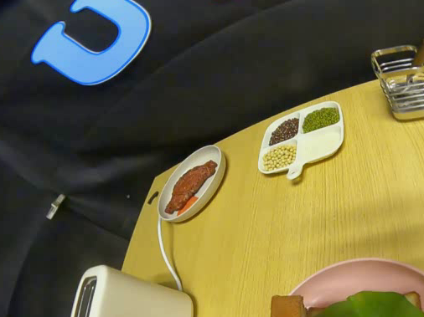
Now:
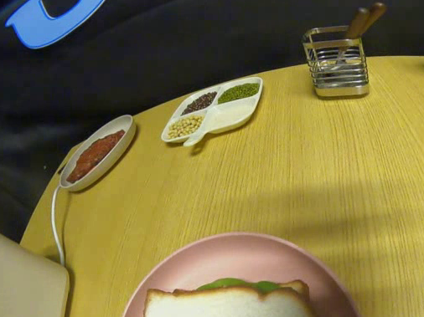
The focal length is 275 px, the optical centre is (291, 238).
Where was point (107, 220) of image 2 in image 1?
[222, 248]
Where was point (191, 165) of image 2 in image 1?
[295, 194]
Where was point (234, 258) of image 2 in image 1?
[356, 278]
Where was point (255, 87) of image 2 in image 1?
[334, 112]
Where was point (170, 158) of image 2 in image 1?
[272, 188]
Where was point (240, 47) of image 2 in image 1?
[305, 71]
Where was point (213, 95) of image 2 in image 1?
[295, 122]
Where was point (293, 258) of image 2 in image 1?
[409, 276]
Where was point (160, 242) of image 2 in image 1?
[283, 266]
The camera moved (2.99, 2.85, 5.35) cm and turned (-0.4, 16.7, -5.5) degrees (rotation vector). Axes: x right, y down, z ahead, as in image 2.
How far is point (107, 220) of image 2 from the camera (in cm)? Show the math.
In image 1: (222, 248)
Lens distortion: too large to triangulate
Depth ≈ 33.3 cm
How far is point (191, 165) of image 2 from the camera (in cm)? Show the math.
In image 1: (295, 194)
Lens distortion: too large to triangulate
Depth ≈ 33.3 cm
